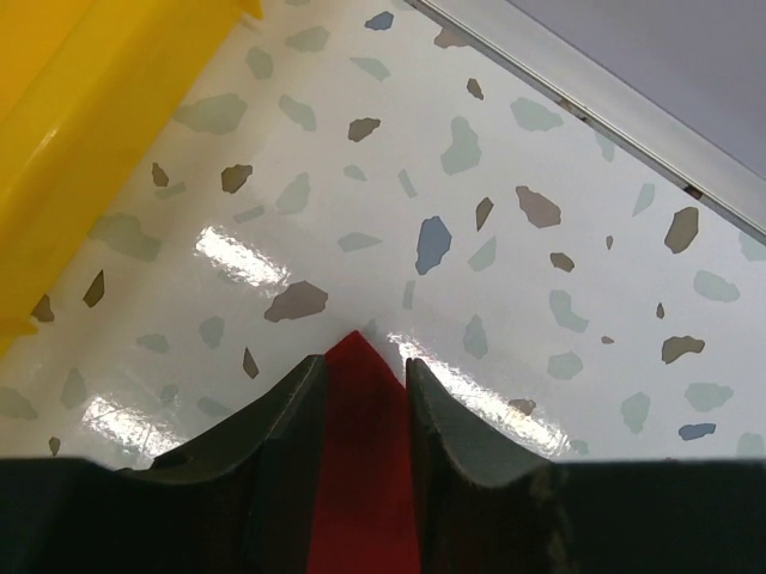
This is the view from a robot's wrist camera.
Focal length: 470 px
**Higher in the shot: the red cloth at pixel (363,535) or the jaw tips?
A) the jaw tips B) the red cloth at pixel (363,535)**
A)

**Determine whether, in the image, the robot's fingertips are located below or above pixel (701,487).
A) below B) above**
B)

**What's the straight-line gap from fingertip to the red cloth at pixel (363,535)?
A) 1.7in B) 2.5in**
B)

